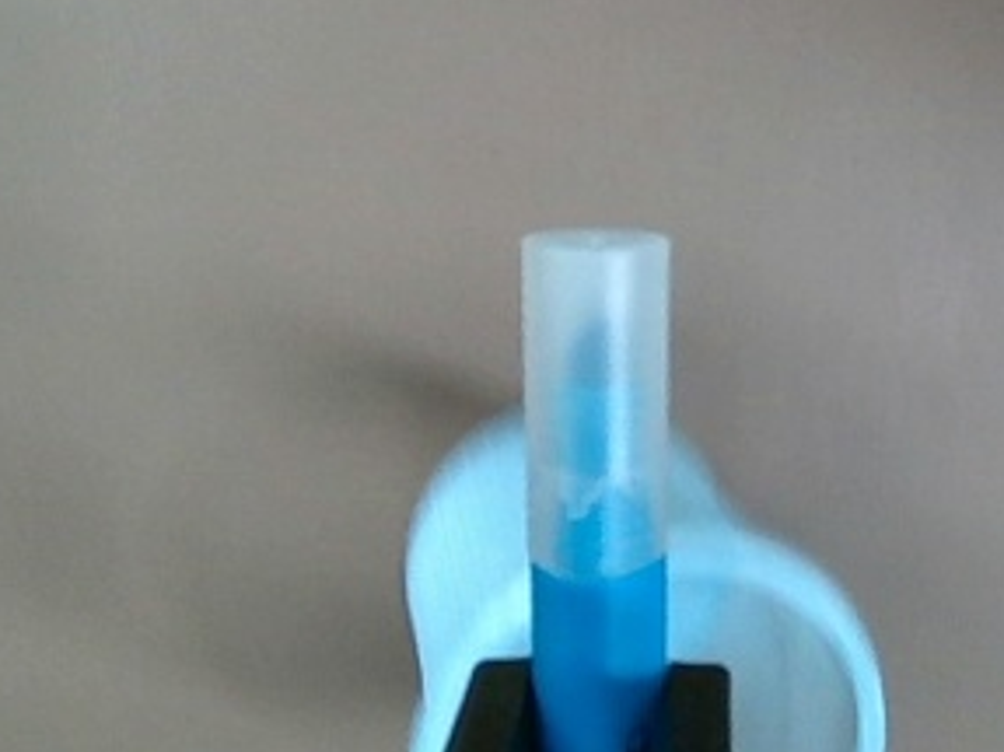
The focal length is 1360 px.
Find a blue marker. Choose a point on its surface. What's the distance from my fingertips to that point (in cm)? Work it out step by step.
Where the fingertips would meet: pixel (608, 750), depth ~ 16.4 cm
Blue marker: pixel (592, 285), depth ~ 14.5 cm
Ahead = object depth - fingertip depth = 14.5 - 16.4 = -1.9 cm
Right of the fingertips ~ 0.0 cm
Down from the fingertips ~ -5.7 cm
Distance = sqrt(ahead**2 + right**2 + down**2) = sqrt((-1.9)**2 + 0.0**2 + (-5.7)**2) = 6.0 cm
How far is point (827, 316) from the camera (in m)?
0.35
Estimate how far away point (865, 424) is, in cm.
35.5
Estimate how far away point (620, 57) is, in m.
0.32
